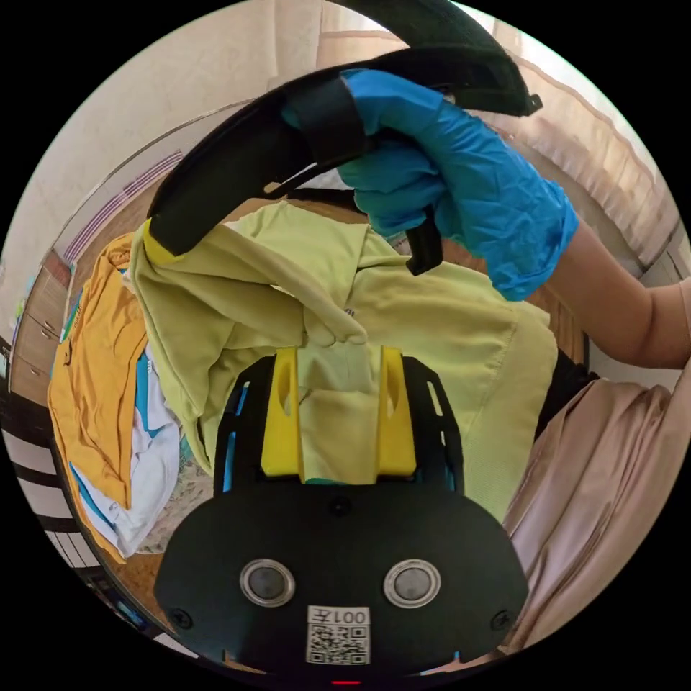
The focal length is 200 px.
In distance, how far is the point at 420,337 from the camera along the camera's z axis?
269 millimetres

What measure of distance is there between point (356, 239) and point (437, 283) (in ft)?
0.572

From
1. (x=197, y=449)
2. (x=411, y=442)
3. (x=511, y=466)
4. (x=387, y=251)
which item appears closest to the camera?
(x=411, y=442)

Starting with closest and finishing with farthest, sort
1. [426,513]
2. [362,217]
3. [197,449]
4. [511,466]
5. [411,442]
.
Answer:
[426,513]
[411,442]
[511,466]
[197,449]
[362,217]

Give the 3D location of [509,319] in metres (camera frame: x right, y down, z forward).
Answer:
(0.222, -0.041, 0.226)

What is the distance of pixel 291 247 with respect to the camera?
34.9 centimetres

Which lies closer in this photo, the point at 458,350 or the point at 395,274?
the point at 458,350

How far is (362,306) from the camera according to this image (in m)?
0.296

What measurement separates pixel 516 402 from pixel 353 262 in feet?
1.049

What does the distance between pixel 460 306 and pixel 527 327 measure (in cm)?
10.6

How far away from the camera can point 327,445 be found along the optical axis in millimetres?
203

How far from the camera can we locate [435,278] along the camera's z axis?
0.959 ft

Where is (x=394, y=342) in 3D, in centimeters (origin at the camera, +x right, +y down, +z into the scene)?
(6.3, -1.0, 27.9)

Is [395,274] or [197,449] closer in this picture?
[197,449]

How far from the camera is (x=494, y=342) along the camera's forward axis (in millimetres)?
222

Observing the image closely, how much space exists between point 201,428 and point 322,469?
18.1 centimetres

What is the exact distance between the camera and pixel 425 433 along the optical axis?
0.073 meters

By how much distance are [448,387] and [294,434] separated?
0.737ft

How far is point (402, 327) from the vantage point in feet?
0.914

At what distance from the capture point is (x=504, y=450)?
170mm

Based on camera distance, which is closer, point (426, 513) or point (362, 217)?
point (426, 513)

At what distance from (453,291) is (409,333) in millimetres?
95

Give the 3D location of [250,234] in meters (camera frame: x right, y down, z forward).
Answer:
(-0.220, -0.257, 0.379)
